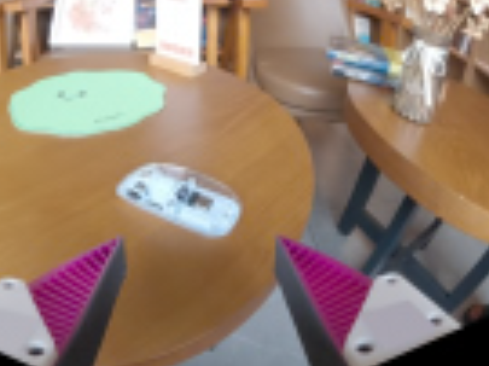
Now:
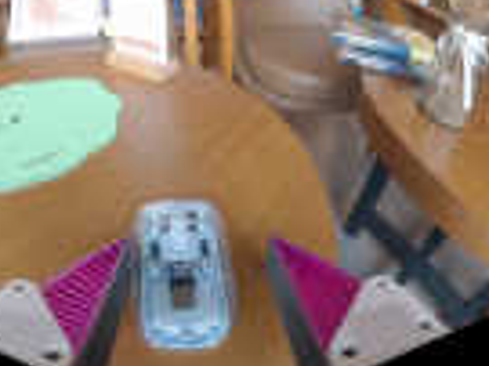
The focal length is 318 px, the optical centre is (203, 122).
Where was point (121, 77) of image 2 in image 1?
[160, 73]
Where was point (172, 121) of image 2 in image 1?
[202, 101]
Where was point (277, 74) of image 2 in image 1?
[282, 85]
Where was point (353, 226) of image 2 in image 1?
[345, 225]
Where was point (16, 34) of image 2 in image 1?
[56, 38]
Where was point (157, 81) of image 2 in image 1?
[190, 77]
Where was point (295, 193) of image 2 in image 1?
[286, 146]
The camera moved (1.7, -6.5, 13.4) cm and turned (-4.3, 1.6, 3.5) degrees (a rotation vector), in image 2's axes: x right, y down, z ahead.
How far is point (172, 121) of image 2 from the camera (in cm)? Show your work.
In image 1: (202, 101)
Lens distortion: small
Without the rotation = (202, 101) rotated by (4.3, -1.6, -3.5) degrees = (191, 77)
Disparity in y = 77 − 121 = -44 px
Pixels from centre = 77 − 122 = -45 px
Depth = (focal length × move down − pixels from centre × move ahead) / disparity = (318 × (-6.5) − (-45) × 13.4) / (-44) = (-2067 − (-603)) / (-44) = -1464 / (-44) = 33.3 cm
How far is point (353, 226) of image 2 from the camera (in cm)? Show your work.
In image 1: (345, 225)
Lens distortion: too large to triangulate
Estimated depth ≈ 78.1 cm
